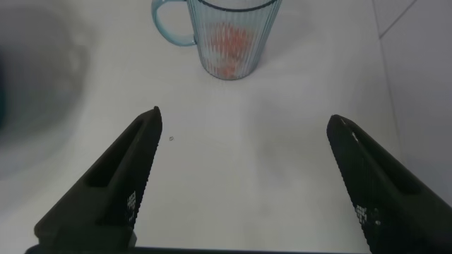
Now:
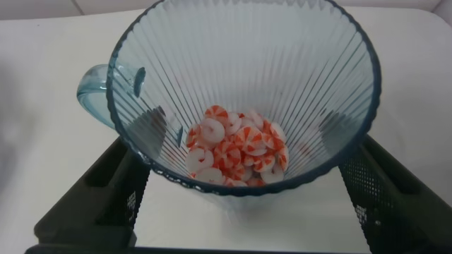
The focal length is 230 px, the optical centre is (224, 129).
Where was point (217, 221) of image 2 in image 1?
[222, 83]
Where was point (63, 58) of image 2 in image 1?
out of view
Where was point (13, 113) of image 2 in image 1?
[72, 27]
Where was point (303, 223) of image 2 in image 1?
[271, 83]
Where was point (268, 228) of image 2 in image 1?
[252, 86]
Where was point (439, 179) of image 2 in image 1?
[346, 61]
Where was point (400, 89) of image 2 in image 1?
[332, 13]
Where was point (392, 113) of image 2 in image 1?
[325, 26]
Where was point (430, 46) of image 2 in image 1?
out of view
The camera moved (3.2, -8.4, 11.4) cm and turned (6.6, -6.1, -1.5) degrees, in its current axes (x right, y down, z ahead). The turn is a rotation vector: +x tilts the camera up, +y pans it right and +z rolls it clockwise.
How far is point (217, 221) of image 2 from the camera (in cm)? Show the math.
In image 1: (222, 83)
Lens distortion: small
With the camera's turn undone = (222, 83) rotated by (-6.6, 6.1, 1.5) degrees = (247, 110)
Disparity in y = 110 - 221 = -111 px
Pixels from centre = 110 - 129 = -19 px
Depth = (focal length * move down - pixels from centre * move ahead) / disparity = (230 * (-8.4) - (-19) * 11.4) / (-111) = (-1932 - (-216.6)) / (-111) = -1715.4 / (-111) = 15.5 cm
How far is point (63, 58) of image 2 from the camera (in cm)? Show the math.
In image 1: out of view, so can't triangulate
Estimated depth ~ 22.7 cm
